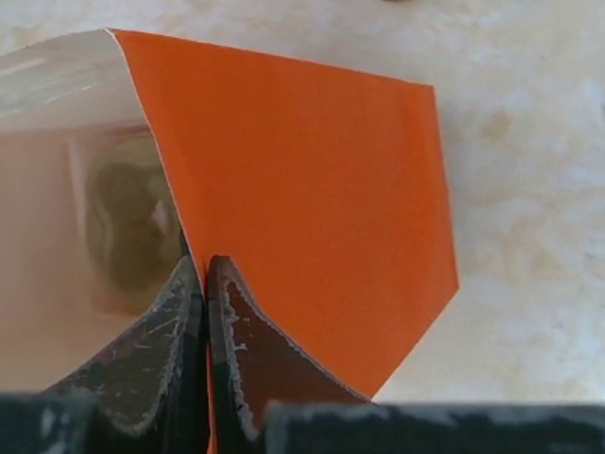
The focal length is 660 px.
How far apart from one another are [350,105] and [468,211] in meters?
0.181

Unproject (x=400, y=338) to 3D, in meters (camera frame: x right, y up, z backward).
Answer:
(0.038, -0.044, -0.272)

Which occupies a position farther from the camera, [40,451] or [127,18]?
[127,18]

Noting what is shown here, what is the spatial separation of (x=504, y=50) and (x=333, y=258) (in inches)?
9.63

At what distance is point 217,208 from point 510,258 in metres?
0.275

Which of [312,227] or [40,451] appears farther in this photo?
[312,227]

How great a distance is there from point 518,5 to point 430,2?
5.1cm

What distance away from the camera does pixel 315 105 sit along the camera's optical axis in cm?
21.2

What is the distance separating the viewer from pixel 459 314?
397mm

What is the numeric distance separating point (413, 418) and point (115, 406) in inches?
1.74

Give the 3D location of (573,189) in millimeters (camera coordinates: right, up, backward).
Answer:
(151, 22, -385)

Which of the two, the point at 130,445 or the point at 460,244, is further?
the point at 460,244

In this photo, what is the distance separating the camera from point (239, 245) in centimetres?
16.1

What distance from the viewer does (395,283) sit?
27.1cm

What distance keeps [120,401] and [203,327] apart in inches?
1.38

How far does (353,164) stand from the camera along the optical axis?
236 millimetres

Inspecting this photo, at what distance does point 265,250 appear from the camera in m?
0.172

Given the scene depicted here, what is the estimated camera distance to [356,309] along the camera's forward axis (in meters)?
0.228

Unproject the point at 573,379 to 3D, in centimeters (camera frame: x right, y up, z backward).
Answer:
(14.6, -8.2, -38.1)

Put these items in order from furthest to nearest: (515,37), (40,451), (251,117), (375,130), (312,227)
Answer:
1. (515,37)
2. (375,130)
3. (312,227)
4. (251,117)
5. (40,451)

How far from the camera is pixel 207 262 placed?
0.453 feet

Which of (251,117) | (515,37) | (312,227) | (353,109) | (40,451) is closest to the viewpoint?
(40,451)

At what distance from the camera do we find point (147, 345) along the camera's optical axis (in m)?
0.092
